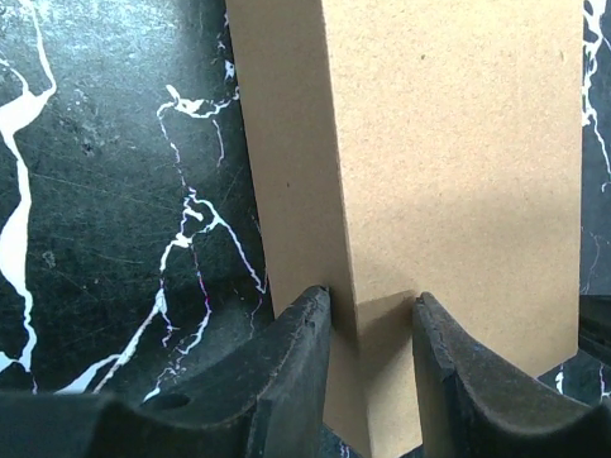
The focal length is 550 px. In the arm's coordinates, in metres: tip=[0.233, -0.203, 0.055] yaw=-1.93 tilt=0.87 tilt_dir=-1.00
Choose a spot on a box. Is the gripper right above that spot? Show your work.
Box: at (407, 28)
Spot straight below the gripper: (368, 301)
Offset right in the image ≈ 0.005 m
Offset up in the image ≈ 0.070 m
Image right, in the arm's axes = (cos(yaw), sin(yaw)) = (cos(-1.93), sin(-1.93)) = (-0.352, -0.936)
Image up, in the arm's axes = (-sin(yaw), cos(yaw)) = (0.936, -0.352)
Move = offset right · image right + offset up · image up = 0.005 · (-0.352, -0.936) + 0.070 · (0.936, -0.352) = (0.064, -0.029) m
Target = tip + move = (0.233, -0.203) + (0.064, -0.029) = (0.297, -0.232) m
Length of the move = √(0.064² + (-0.029)²) = 0.070 m
Lined up (within 0.02 m)? 0.070 ≥ 0.02, so no
